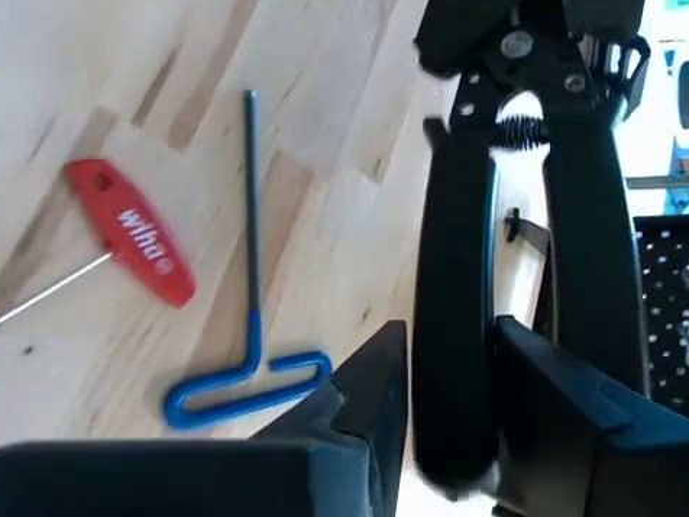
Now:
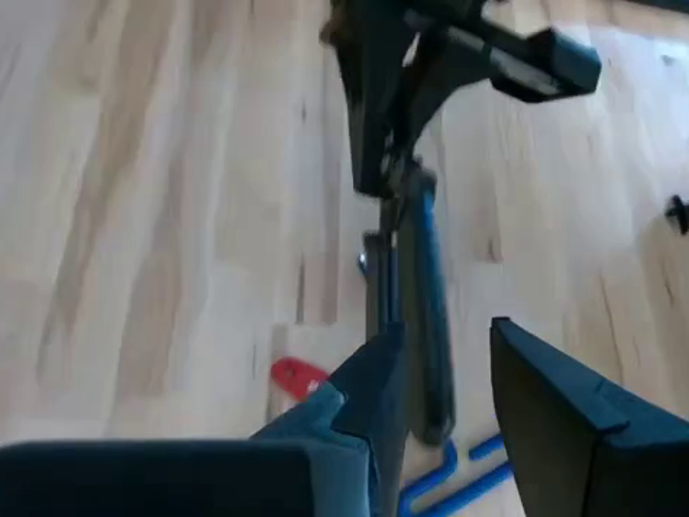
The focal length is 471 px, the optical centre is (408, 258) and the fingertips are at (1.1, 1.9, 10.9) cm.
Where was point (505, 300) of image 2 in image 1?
[366, 226]
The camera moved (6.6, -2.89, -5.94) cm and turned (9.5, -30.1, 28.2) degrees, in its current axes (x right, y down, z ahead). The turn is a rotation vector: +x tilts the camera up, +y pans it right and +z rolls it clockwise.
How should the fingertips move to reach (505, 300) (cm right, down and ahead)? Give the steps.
Same point in image 1: (366, 226)
Lens distortion: small
With the camera's turn undone = (366, 226) rotated by (-9.5, 30.1, -28.2) degrees = (626, 264)
Shift in x = 626 - 505 = 121 px
Pixels from centre = 626 - 408 = 218 px
Depth = (focal length × move right - pixels from centre × move ahead) / shift = (471 × 6.6 - 218 × (-5.94)) / 121 = (3108.6 - (-1294.92)) / 121 = 4403.52 / 121 = 36.4 cm
Right of the camera = (x - centre x) × depth / focal length = (505 - 408) × 36.4 / 471 = 7.5 cm
Down from the camera = (y - centre y) × depth / focal length = (300 - 258) × 36.4 / 471 = 3.2 cm
Offset = (right, down, depth) - fingertips = (7.5, 3.2, 36.4) - (1.1, 1.9, 10.9) = (6.4, 1.3, 25.5) cm
Between the fingers? no
